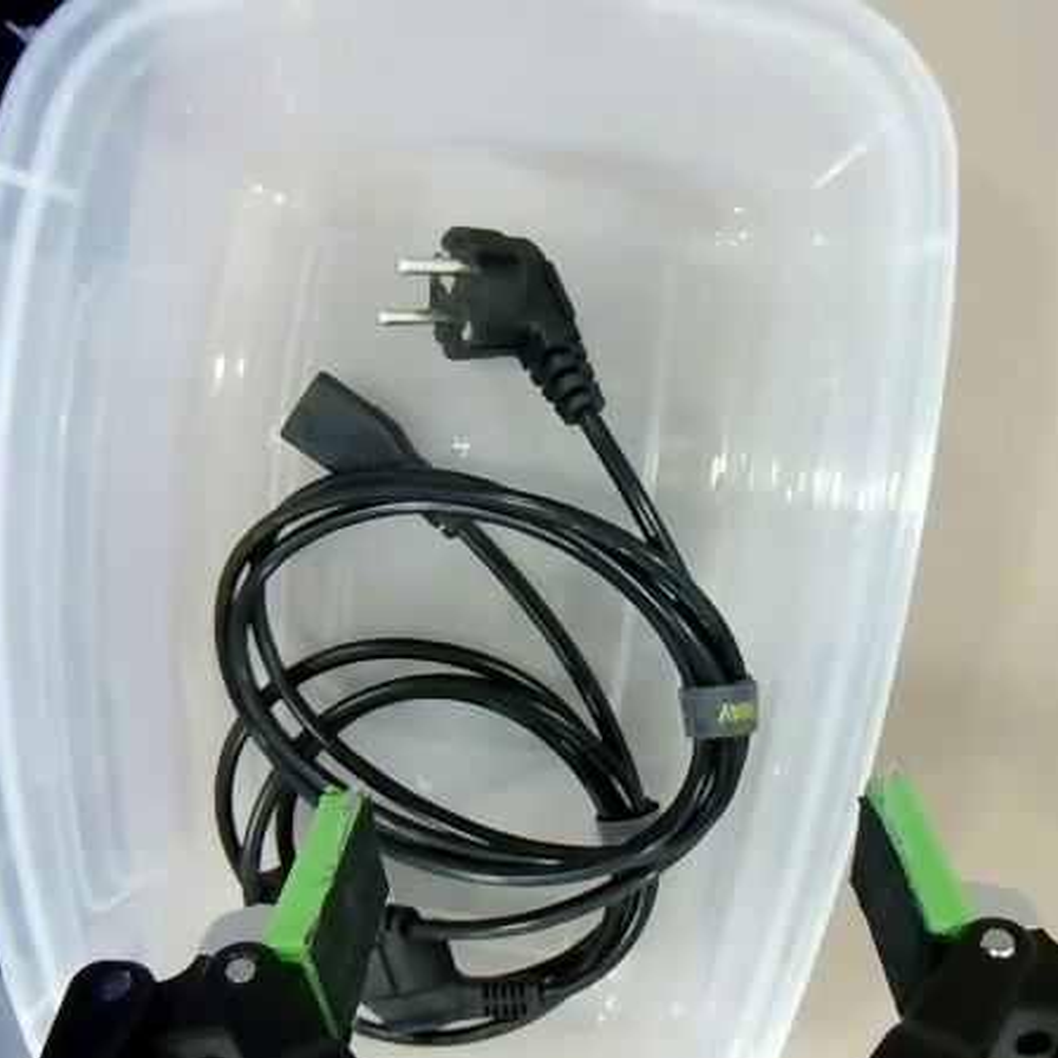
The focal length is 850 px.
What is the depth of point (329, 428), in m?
0.229
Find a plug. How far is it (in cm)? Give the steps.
Position in the image: (497, 301)
Opposite edges: (489, 357), (544, 255)
Apparent size = sqrt((544 - 489)^2 + (357 - 255)^2) = 116 px
Physical size: about 3.0 cm
Distance = focal length * physical size / apparent size = 850 * 3.0 / 116 = 22.0 cm
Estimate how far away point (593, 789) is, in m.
0.262
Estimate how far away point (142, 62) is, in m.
0.148
